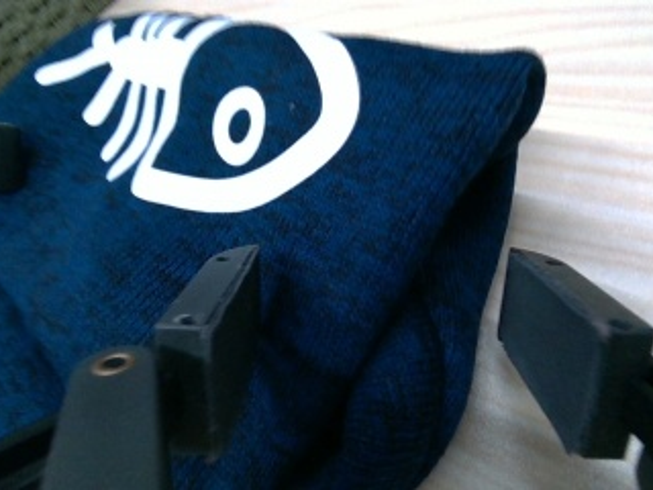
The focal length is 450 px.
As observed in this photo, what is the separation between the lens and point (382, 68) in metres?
0.103

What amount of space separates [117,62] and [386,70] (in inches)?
4.80

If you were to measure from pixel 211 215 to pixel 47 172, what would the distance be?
90 mm

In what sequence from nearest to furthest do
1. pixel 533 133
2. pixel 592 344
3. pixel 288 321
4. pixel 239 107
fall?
pixel 592 344 → pixel 288 321 → pixel 239 107 → pixel 533 133

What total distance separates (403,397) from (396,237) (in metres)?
0.032

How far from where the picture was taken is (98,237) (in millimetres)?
120

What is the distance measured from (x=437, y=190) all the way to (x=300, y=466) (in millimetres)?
63

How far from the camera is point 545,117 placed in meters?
0.145

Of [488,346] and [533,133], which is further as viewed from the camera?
[533,133]

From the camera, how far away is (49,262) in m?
0.127

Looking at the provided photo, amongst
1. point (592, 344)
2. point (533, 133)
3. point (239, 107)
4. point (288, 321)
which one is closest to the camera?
point (592, 344)

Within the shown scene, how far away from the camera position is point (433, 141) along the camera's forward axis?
0.300 ft

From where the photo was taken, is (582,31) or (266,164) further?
(582,31)

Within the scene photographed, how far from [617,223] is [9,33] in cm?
35.7

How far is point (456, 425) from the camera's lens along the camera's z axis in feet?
0.316

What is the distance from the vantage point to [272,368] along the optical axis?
95 mm

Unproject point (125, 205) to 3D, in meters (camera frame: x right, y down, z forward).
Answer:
(-0.057, -0.011, 0.127)

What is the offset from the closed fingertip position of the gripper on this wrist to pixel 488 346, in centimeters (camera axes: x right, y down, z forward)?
(3.0, 2.0, 0.2)

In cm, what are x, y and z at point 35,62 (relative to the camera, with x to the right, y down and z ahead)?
(-12.2, -7.7, 18.7)

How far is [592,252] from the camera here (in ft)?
0.385

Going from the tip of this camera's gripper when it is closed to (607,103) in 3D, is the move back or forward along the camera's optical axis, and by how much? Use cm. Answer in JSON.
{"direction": "forward", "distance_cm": 2.8}

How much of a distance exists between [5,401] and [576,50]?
20.5cm

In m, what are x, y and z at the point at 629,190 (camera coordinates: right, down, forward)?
(0.086, -0.015, 0.122)

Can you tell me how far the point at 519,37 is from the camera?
0.169 meters

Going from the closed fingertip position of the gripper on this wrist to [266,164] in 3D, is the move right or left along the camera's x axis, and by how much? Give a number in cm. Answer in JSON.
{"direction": "left", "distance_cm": 2.7}

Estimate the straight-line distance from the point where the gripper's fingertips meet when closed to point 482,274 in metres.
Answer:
0.027

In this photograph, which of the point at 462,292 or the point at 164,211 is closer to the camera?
the point at 462,292
